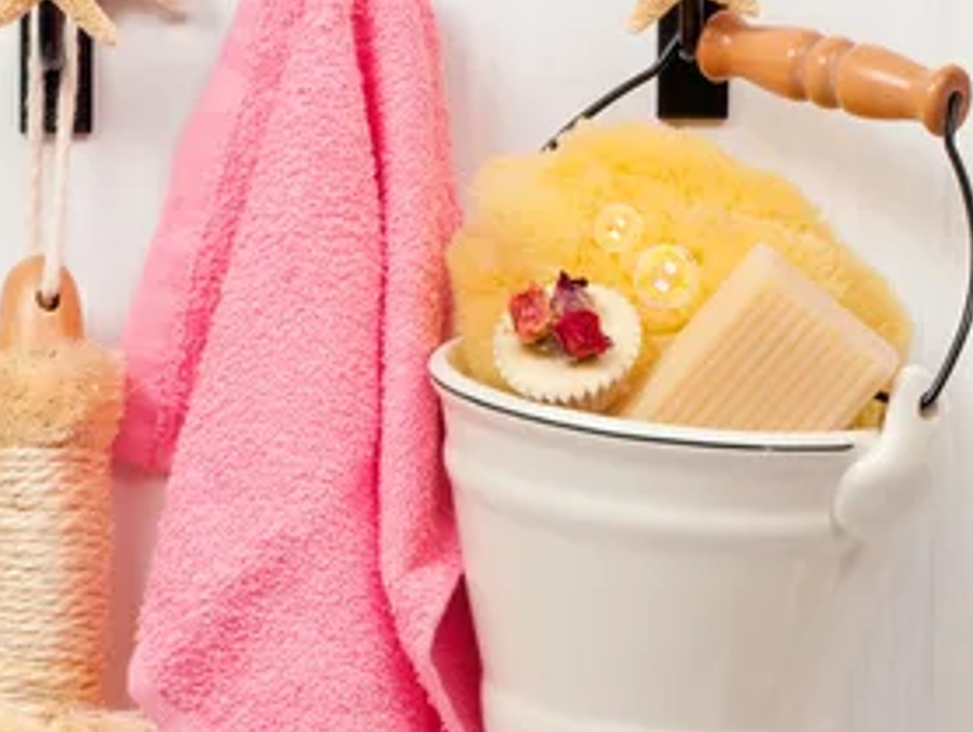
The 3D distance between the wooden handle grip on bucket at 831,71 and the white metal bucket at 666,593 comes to 6 in.
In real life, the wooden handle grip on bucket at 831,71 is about 3 in long.
